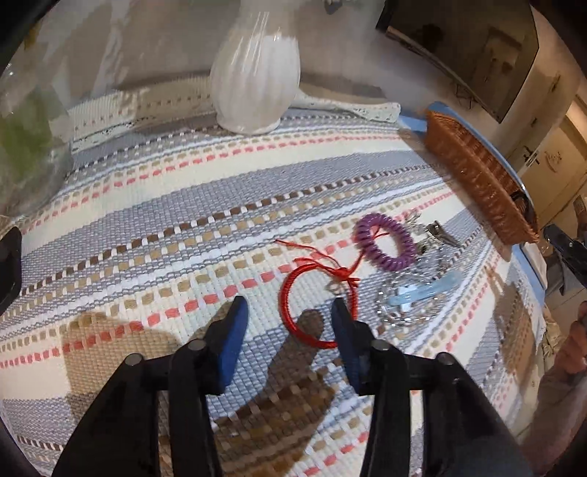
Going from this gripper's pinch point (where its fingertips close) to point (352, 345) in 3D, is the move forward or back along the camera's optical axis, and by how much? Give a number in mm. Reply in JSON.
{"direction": "back", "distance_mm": 52}

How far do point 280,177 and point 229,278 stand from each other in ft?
0.33

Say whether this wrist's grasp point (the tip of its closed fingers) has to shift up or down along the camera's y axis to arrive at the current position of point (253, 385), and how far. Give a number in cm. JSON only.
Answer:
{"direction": "down", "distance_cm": 4.1}

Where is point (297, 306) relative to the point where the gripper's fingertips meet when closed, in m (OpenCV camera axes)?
(0.004, 0.003, 0.004)

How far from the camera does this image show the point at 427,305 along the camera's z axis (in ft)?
0.51

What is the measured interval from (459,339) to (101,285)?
28.0 centimetres

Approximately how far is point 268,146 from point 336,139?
0.09m

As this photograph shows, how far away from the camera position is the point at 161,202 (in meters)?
0.15

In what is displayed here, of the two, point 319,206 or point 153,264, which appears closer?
point 153,264

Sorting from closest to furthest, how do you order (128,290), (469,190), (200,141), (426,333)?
1. (128,290)
2. (426,333)
3. (200,141)
4. (469,190)

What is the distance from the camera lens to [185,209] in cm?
15.2

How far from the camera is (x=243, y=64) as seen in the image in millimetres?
143

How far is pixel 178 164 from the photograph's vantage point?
6.84 inches

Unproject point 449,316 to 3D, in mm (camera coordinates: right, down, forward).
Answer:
(138, 62, 155)

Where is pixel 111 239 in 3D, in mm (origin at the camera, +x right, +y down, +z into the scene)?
(-129, -4, 124)

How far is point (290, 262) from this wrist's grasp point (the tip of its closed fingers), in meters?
0.03

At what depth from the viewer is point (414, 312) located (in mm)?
150

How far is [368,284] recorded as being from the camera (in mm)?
155

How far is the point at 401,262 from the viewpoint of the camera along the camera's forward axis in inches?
6.47

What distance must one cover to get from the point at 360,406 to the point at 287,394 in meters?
0.05

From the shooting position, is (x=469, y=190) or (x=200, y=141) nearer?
(x=200, y=141)

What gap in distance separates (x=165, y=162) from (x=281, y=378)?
19.4cm

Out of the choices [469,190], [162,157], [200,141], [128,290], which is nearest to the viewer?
[128,290]

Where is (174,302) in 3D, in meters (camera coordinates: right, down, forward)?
(-0.069, 0.034, 0.117)

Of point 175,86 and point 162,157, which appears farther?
point 175,86

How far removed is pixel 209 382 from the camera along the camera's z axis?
0.208ft

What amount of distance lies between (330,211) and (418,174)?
0.569ft
